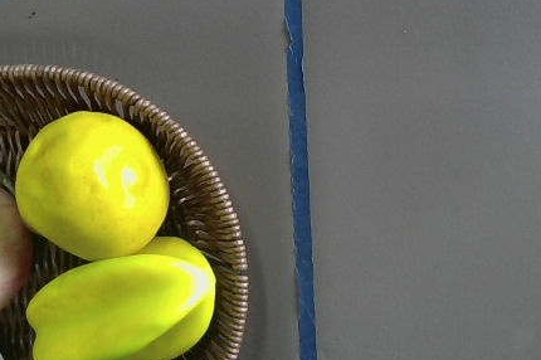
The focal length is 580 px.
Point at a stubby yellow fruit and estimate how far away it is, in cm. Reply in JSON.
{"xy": [92, 188], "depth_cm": 27.1}
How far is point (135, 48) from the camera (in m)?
0.348
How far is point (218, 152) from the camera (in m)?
0.347
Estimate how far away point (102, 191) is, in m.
0.273
